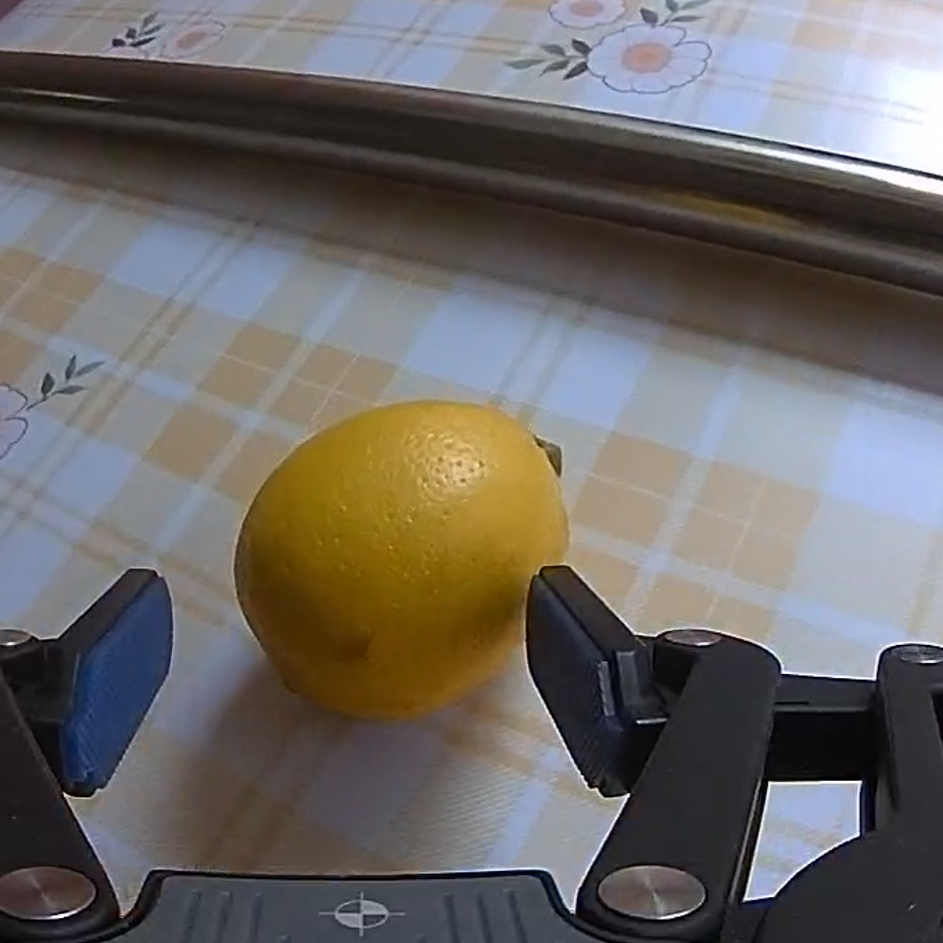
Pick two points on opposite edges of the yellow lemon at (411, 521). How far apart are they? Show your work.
True size: about 5.9 cm
Edge pixels: (316, 706), (472, 404)
Size in pixels = sqrt((472 - 316)^2 + (706 - 404)^2) = 340 px
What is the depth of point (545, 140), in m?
0.261
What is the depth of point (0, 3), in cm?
83.2
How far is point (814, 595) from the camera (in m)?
0.186
